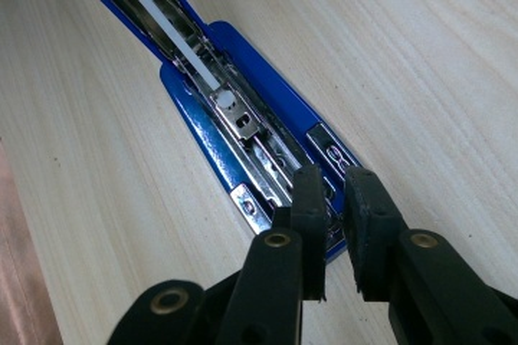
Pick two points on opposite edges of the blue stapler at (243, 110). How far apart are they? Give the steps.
Real span ≈ 5.2 cm
Edges: (198, 143), (284, 81)
Span in the image = √((284 − 198)² + (143 − 81)²) = 106 px
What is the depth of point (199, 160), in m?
0.163
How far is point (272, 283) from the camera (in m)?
0.054
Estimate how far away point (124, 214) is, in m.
0.165
